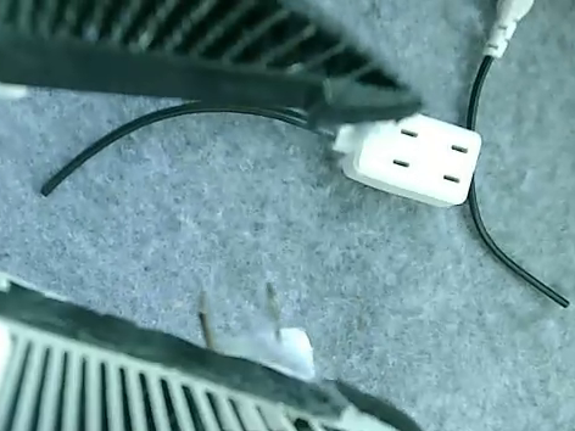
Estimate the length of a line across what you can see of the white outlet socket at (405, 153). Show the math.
Real size ≈ 5.7 cm
Edges: (337, 134), (473, 173)
Apparent size = √((473 − 337)² + (173 − 134)²) = 141 px
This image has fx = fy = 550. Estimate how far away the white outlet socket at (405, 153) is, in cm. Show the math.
Distance = focal length × real size / apparent size = 550 × 5.7 / 141 = 22.2 cm
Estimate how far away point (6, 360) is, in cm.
6.7
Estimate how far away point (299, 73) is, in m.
0.078
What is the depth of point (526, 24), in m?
0.230
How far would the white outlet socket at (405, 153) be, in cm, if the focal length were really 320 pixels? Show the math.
Distance = focal length × real size / apparent size = 320 × 5.7 / 141 = 12.9 cm
